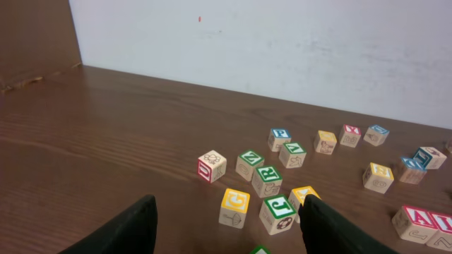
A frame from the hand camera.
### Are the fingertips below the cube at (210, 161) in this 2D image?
Yes.

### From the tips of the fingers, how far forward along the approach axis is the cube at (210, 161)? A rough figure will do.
8 inches.

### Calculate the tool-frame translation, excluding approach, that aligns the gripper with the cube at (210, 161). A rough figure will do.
It's 1 inch left and 4 inches down.

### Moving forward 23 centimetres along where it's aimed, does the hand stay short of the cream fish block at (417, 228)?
No.

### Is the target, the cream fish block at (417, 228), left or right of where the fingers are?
Right.

